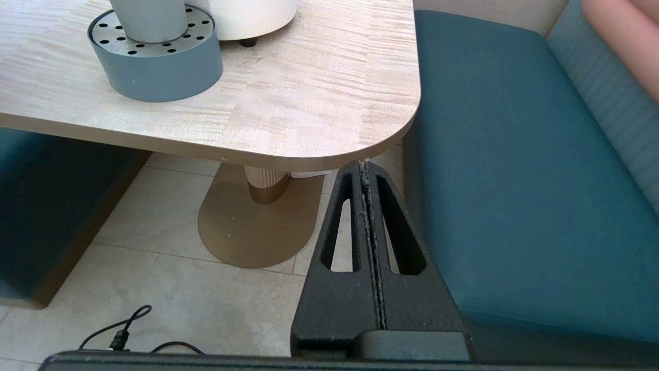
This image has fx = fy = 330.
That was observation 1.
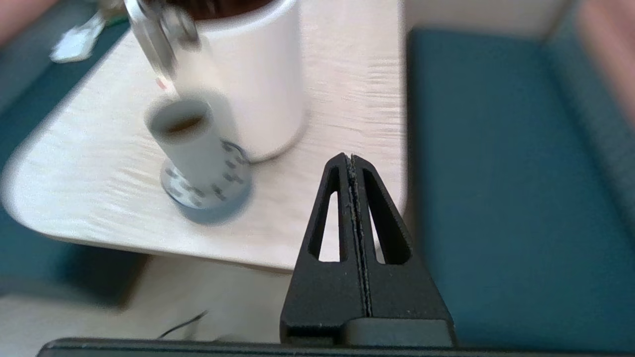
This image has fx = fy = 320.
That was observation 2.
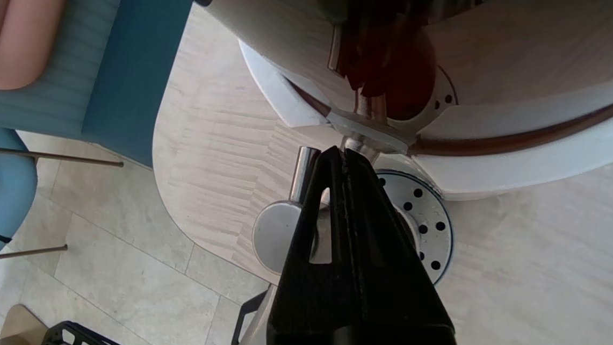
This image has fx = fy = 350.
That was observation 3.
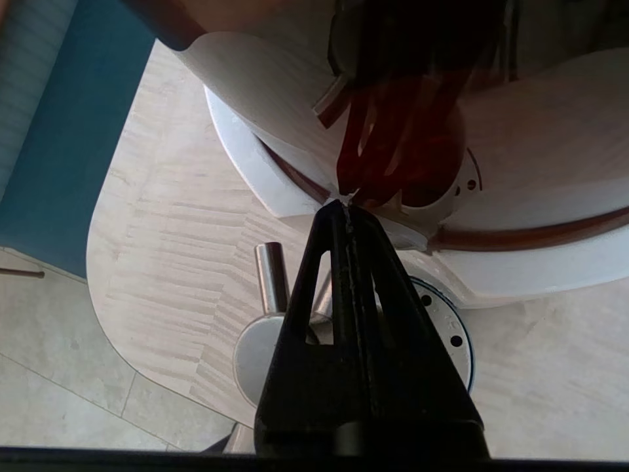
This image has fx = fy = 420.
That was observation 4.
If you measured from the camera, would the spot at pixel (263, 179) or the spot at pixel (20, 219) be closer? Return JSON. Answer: {"result": "spot at pixel (263, 179)"}
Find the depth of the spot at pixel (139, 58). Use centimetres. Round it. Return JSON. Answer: {"result_cm": 88}
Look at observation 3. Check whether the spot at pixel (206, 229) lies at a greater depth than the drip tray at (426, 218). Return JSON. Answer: {"result": true}
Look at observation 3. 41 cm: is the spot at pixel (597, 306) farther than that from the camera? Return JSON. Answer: {"result": false}
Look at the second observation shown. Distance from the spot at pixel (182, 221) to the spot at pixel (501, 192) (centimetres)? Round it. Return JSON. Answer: {"result_cm": 76}
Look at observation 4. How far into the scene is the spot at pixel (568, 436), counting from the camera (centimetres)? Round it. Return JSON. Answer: {"result_cm": 30}
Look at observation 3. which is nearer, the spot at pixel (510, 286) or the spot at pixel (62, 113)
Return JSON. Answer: {"result": "spot at pixel (510, 286)"}
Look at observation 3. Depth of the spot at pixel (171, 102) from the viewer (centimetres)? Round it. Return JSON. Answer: {"result_cm": 48}
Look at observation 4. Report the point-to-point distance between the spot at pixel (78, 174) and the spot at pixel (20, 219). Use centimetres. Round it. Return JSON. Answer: {"result_cm": 18}
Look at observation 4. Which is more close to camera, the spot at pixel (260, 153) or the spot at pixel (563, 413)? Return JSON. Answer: {"result": "spot at pixel (260, 153)"}
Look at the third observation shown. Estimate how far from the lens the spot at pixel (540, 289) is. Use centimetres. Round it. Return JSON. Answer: {"result_cm": 30}
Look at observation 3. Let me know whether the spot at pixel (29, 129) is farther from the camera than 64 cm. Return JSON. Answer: {"result": true}
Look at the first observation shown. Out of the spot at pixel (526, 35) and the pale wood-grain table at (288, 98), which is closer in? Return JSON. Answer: {"result": "pale wood-grain table at (288, 98)"}
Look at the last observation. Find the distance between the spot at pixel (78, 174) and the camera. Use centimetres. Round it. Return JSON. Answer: {"result_cm": 88}
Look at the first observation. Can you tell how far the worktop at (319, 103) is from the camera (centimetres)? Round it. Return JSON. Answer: {"result_cm": 35}
